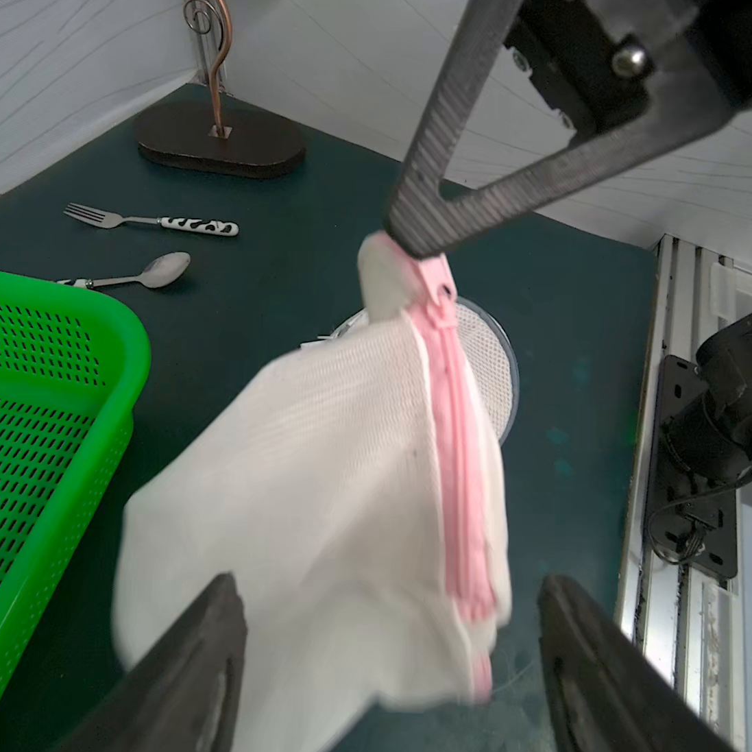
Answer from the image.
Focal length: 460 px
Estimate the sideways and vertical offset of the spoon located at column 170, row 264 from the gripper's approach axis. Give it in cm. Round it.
22 centimeters left, 6 centimeters down
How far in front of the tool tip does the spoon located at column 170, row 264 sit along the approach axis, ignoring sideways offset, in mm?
385 millimeters
